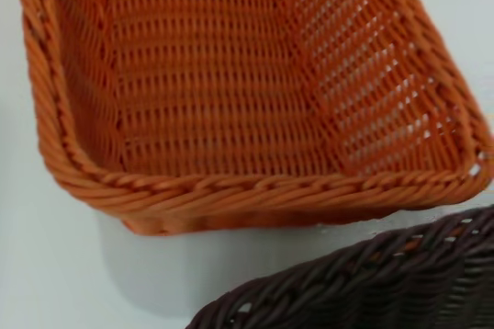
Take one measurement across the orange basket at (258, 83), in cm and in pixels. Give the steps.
Actual size ≈ 20.0 cm
Opposite edges: (33, 87), (466, 87)
Size in pixels = 466 - 33 = 433 px
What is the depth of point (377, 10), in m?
0.32
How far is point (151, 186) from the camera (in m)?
0.20
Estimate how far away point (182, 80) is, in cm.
34.1
